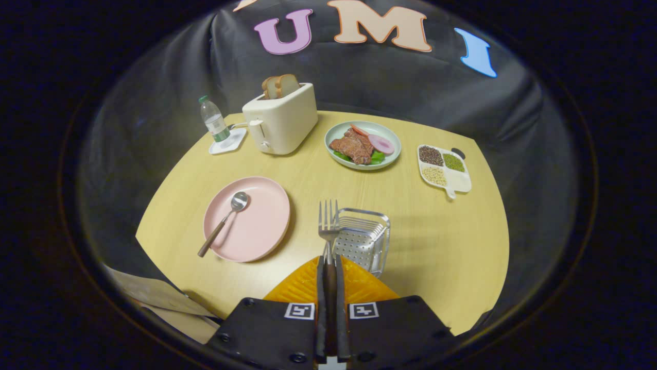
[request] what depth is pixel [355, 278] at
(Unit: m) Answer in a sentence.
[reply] The camera is 0.098 m from pixel [355, 278].
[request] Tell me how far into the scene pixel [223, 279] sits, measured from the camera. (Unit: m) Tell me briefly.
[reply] Looks like 0.249 m.
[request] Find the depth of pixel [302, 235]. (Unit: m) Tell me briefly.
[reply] Looks like 0.315 m.
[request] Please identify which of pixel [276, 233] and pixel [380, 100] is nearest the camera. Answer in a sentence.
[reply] Pretty sure it's pixel [276, 233].
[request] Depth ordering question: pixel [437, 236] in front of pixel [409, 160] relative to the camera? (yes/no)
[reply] Yes.
